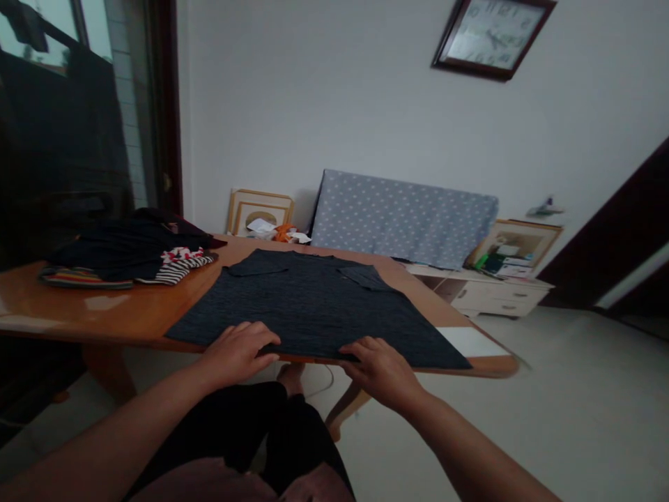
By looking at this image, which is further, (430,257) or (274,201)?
(430,257)

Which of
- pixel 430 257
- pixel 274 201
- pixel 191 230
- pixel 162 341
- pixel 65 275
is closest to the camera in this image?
pixel 162 341

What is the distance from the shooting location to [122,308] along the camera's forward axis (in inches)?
15.55

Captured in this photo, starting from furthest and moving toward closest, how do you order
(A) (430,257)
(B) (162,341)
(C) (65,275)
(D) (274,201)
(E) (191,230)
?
(A) (430,257) → (D) (274,201) → (E) (191,230) → (C) (65,275) → (B) (162,341)

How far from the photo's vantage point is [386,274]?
2.910ft

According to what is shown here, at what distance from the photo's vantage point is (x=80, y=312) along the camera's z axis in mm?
373

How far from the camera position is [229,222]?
173.7cm

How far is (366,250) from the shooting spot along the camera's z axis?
5.924 ft

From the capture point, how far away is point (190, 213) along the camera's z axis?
1.590 m

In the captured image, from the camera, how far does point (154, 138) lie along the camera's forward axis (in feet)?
3.745

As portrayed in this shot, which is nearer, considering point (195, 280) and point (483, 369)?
point (483, 369)

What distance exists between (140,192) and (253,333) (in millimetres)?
1627

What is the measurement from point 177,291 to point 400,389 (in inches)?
20.19

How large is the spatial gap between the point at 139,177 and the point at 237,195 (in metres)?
0.621

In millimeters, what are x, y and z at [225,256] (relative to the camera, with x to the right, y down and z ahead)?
(-400, 26, 761)

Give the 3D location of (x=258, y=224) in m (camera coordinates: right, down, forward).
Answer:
(-0.600, -0.283, 1.690)

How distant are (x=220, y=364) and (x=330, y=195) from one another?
143.5 centimetres

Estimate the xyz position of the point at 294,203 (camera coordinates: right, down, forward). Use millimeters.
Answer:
(-321, -495, 1732)

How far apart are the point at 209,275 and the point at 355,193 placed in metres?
1.248

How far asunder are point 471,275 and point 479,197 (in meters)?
0.804

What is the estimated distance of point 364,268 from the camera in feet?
3.024

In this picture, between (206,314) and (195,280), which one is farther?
(195,280)

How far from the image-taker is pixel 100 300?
409 mm
